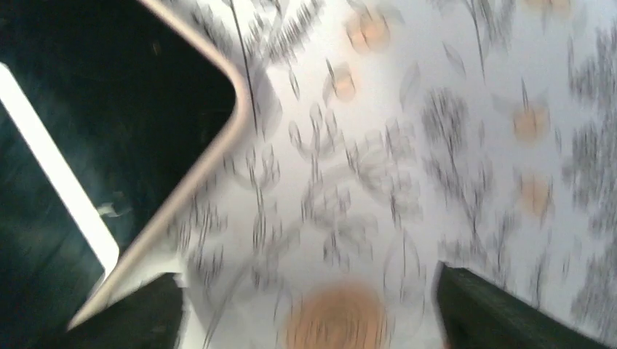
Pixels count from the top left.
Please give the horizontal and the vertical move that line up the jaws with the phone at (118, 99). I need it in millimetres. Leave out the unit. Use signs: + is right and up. [-60, 53]
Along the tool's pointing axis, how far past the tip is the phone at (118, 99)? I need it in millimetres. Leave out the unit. 21
